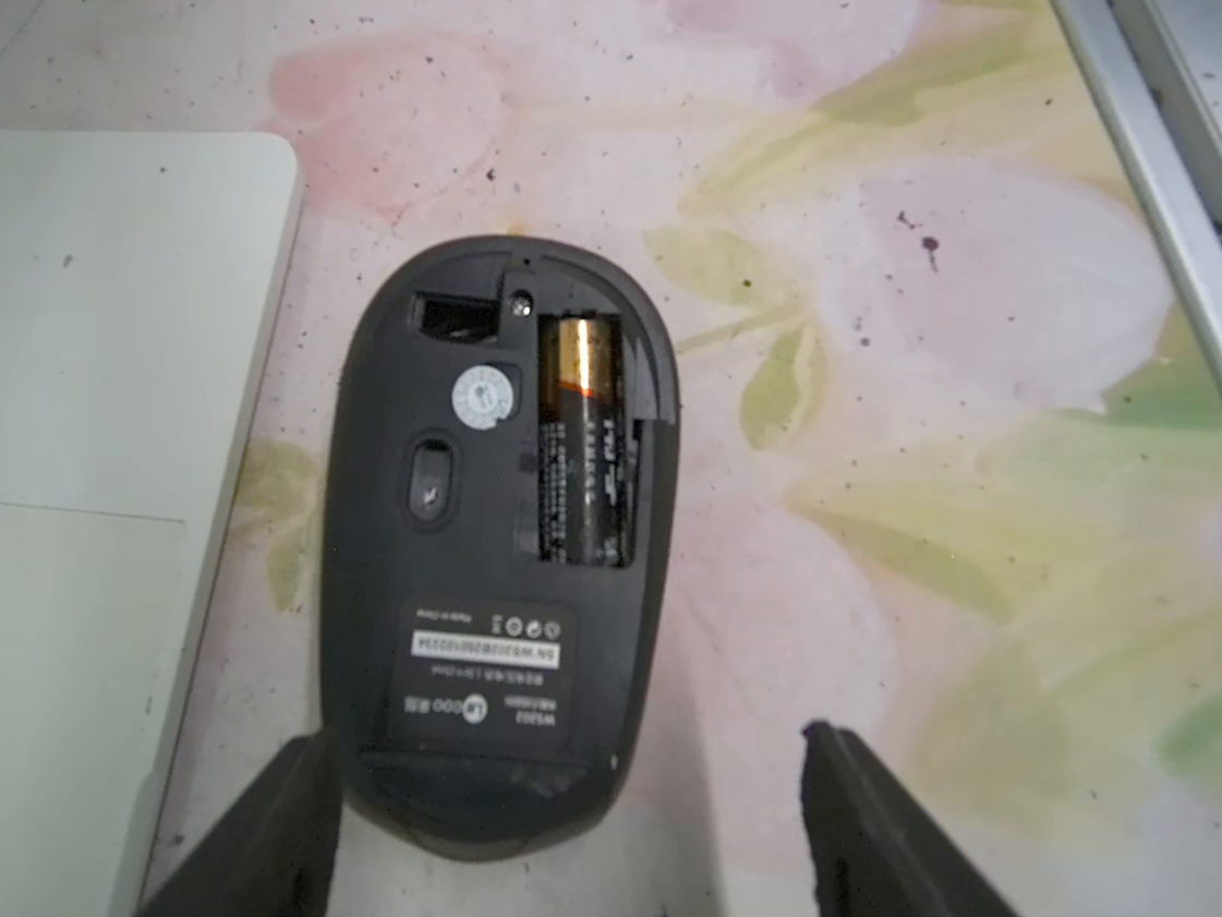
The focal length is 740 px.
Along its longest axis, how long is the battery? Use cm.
4.0 cm
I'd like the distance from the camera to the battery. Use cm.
12.9 cm
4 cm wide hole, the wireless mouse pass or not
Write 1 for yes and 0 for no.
0
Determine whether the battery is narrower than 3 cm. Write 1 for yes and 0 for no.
1
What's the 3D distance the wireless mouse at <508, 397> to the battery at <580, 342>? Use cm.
1.6 cm
